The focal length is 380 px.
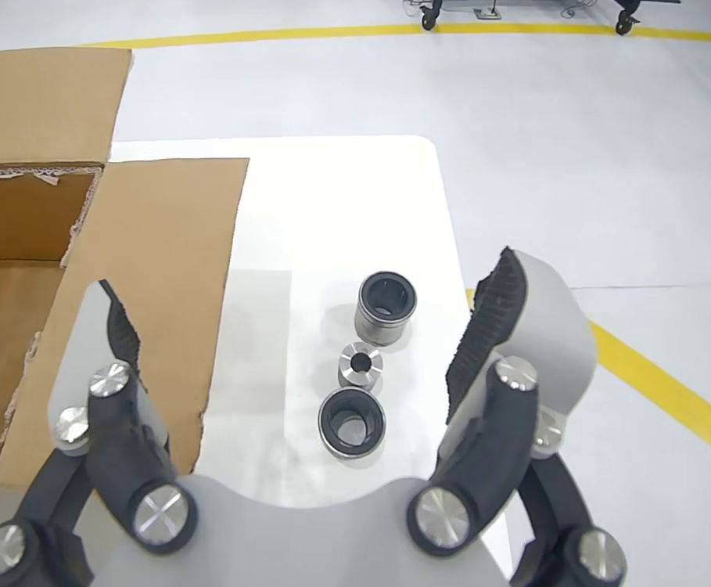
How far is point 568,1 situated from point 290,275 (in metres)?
2.456

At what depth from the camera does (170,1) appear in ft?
6.086

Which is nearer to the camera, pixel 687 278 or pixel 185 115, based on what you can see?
pixel 687 278

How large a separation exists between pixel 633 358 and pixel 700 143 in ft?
3.376

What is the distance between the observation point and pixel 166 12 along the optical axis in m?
1.795

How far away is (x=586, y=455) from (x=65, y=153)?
3.678ft

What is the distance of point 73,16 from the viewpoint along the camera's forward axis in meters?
1.795

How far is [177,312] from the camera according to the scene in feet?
0.701

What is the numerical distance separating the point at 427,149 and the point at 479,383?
0.478m

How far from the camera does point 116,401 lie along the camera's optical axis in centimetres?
7.5

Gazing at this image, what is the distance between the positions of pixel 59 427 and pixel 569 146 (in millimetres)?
1662

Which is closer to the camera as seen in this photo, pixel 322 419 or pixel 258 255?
pixel 322 419

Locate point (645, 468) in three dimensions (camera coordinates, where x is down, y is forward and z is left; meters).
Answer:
(0.405, 0.909, -0.670)

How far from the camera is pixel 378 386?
373mm

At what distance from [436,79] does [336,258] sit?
146.3 cm

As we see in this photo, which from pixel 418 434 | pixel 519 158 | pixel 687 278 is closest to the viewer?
pixel 418 434

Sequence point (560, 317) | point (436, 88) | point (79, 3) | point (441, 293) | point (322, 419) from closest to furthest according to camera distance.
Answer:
1. point (560, 317)
2. point (322, 419)
3. point (441, 293)
4. point (436, 88)
5. point (79, 3)

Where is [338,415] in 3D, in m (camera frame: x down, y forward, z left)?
(0.106, 0.333, 0.017)

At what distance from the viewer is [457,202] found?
4.106 ft

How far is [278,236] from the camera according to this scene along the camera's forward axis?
43.8cm

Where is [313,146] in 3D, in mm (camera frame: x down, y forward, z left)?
(-201, 499, 61)

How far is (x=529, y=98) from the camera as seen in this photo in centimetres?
150.4

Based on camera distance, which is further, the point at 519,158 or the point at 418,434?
the point at 519,158
